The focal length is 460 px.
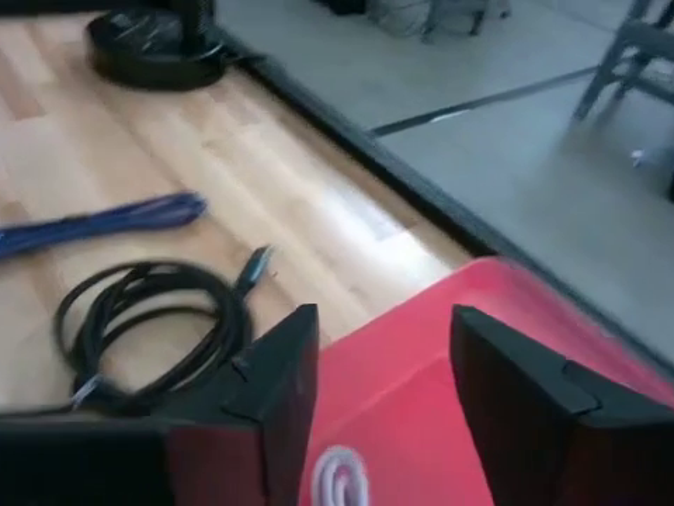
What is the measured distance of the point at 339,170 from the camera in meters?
0.372

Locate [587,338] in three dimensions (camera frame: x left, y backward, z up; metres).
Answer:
(-0.110, -0.196, -0.037)

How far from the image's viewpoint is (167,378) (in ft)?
0.689

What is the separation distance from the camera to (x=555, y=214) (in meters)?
1.864

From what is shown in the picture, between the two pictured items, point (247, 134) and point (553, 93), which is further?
point (553, 93)

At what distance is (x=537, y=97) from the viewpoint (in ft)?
8.779

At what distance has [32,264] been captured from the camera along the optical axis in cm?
25.9

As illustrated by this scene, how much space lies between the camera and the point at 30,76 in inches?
15.72

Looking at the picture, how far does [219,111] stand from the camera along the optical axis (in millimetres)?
409

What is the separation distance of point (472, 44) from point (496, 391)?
354.9cm

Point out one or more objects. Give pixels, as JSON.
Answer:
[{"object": "white coiled cable", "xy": [341, 477]}, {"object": "black cable", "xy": [156, 323]}, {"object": "purple cable", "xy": [58, 231]}]

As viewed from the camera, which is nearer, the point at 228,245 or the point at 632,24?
the point at 228,245

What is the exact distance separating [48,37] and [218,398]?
0.533 meters

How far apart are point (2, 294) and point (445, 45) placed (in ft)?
10.823

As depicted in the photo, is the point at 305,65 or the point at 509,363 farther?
the point at 305,65

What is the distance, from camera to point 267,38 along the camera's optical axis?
8.946 ft

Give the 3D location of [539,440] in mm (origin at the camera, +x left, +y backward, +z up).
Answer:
(-31, -68, -28)

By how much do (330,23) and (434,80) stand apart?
93.4 cm
